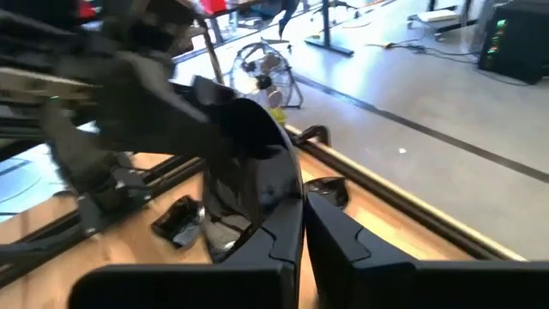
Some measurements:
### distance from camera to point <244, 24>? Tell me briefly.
About 3.09 metres from the camera.

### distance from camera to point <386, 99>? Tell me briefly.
About 2.28 metres from the camera.

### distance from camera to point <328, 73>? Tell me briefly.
About 2.79 metres from the camera.

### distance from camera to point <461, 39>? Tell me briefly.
About 2.86 metres from the camera.

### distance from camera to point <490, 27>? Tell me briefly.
About 2.25 metres from the camera.

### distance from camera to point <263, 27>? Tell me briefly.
About 3.08 metres from the camera.

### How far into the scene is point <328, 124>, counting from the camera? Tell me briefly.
2.15 metres or so.

